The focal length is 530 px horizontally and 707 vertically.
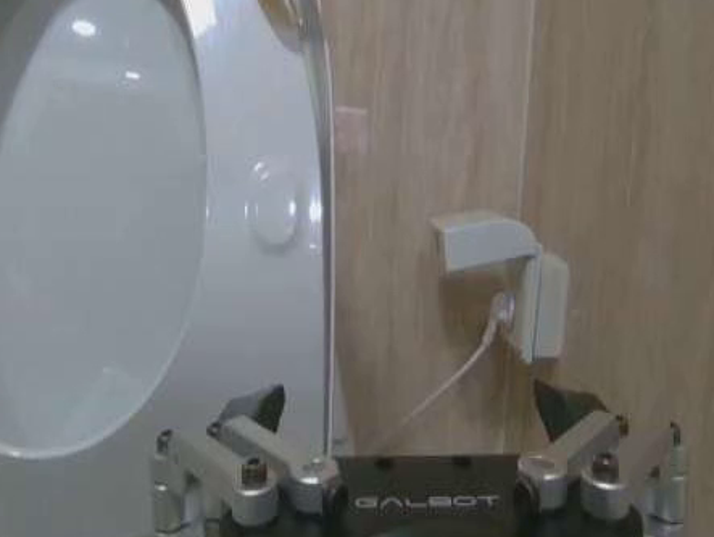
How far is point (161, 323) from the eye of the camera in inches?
15.86

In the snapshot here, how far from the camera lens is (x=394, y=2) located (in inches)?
26.78

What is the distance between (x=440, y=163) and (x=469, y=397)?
239 millimetres

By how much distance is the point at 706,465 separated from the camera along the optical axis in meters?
0.404

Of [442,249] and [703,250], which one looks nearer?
[703,250]

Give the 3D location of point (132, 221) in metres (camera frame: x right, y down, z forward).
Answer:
(-0.170, -0.027, 0.409)

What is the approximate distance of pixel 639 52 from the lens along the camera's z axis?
1.647 feet

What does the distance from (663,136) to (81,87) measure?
1.642ft

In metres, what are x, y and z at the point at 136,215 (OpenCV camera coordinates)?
(-0.168, -0.031, 0.410)

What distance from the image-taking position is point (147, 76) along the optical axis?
1.372 feet

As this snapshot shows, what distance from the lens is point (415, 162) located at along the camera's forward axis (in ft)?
2.271

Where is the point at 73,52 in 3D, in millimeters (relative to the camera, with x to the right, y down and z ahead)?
(-220, -126, 413)

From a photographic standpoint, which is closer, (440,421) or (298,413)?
(298,413)

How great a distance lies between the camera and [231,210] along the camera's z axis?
0.350 m

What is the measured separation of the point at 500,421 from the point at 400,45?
15.97 inches

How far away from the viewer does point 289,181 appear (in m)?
0.354

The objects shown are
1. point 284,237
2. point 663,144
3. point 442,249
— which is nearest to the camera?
point 284,237

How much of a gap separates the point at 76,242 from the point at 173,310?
0.266 feet

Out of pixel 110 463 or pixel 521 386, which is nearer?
pixel 110 463

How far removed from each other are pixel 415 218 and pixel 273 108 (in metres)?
0.360

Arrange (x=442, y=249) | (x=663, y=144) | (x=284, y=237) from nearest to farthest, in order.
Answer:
(x=284, y=237), (x=663, y=144), (x=442, y=249)

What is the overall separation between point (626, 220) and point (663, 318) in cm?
9.3

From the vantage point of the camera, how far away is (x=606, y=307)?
0.543 m
